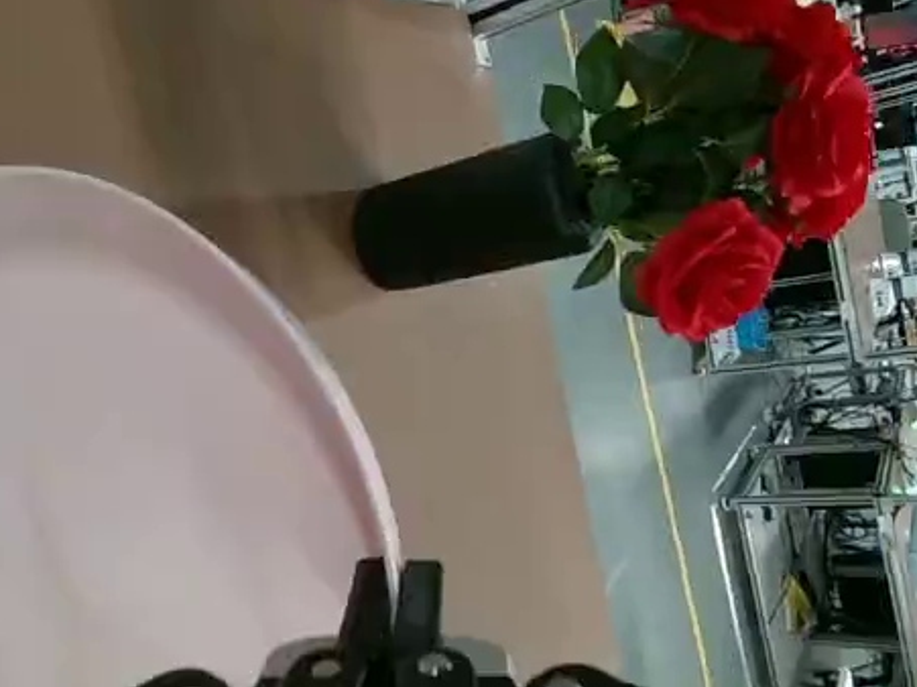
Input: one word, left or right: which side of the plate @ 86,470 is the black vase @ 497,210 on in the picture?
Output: right
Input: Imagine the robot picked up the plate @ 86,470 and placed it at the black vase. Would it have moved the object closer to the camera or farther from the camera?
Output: farther
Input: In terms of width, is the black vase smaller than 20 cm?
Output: yes
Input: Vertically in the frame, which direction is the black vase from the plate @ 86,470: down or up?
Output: up
